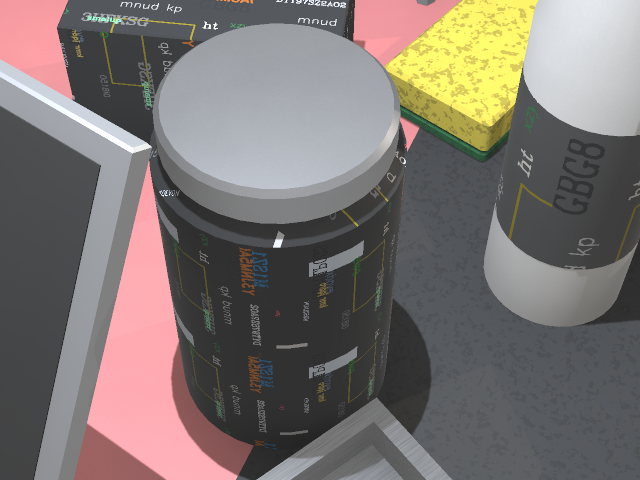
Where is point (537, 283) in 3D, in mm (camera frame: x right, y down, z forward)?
(88, 18, 445)

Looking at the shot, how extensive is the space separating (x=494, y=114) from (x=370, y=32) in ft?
0.349

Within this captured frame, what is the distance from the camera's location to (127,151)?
288mm

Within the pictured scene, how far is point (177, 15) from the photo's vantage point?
0.478 m

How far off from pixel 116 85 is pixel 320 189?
0.699 feet

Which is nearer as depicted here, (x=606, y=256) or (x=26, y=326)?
(x=26, y=326)

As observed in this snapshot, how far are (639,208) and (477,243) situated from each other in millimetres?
95

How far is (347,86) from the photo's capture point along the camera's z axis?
0.337 meters

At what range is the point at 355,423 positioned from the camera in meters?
0.411

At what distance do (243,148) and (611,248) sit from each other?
6.82 inches

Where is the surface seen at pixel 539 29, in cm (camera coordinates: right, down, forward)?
(7.4, -7.1, 37.0)

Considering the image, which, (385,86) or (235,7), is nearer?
(385,86)

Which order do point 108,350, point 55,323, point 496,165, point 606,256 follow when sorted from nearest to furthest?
point 55,323 → point 606,256 → point 108,350 → point 496,165

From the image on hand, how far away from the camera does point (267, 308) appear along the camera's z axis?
1.140 ft

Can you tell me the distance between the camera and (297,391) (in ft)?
1.272

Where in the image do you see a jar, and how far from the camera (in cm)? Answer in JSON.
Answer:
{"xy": [279, 226], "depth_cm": 32.2}

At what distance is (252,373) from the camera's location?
0.380 metres

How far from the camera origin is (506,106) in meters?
0.509
